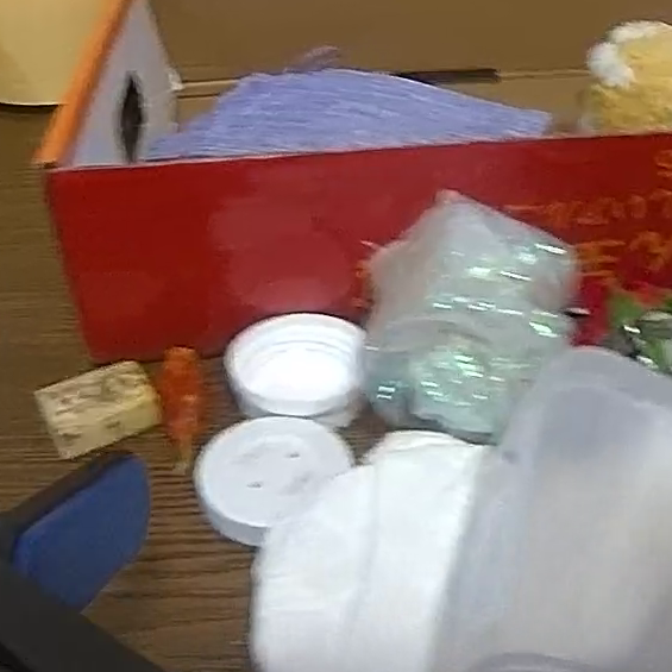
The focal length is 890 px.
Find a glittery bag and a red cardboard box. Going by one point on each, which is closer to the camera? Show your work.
Glittery bag: at (475, 325), depth: about 20.9 cm
Red cardboard box: at (261, 237), depth: about 25.0 cm
Comparison: 20.9 < 25.0
Closer: glittery bag
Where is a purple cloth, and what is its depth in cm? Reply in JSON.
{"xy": [343, 115], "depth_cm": 34.3}
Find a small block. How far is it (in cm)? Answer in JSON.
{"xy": [93, 406], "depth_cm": 23.4}
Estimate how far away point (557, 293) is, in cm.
22.7
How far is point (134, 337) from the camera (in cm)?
26.3
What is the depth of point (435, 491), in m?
0.21
